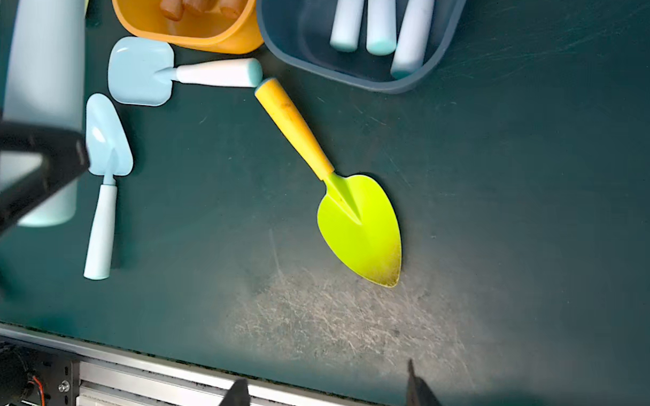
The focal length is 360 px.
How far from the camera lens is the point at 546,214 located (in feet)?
0.983

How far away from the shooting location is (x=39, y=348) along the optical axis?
46.5cm

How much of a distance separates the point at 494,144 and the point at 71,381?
0.548m

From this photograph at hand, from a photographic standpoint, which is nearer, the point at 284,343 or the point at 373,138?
the point at 373,138

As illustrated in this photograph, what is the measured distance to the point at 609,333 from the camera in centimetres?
28.8

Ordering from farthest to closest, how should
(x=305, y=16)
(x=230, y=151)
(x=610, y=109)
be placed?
1. (x=230, y=151)
2. (x=305, y=16)
3. (x=610, y=109)

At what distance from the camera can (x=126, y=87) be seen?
16.31 inches

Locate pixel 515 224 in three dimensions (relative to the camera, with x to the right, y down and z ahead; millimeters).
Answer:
(161, 16, 307)

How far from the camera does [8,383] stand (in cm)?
44.4

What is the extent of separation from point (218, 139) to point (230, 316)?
0.181m

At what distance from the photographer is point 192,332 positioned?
40.6cm

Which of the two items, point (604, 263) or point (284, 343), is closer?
point (604, 263)

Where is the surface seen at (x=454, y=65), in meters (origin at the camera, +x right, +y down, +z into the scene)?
(0.113, -0.113, 0.318)

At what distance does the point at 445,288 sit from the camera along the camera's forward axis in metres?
0.324

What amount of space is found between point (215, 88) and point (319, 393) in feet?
1.046

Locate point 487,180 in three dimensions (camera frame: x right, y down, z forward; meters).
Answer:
(0.140, -0.018, 0.312)

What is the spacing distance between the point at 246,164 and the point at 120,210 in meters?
0.181

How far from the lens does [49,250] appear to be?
0.472 meters

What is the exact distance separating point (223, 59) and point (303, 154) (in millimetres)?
125

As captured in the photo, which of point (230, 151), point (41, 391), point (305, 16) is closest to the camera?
point (305, 16)

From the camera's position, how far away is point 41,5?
0.126 meters

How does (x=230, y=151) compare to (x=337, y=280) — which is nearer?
(x=337, y=280)

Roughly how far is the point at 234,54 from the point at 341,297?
26.0cm
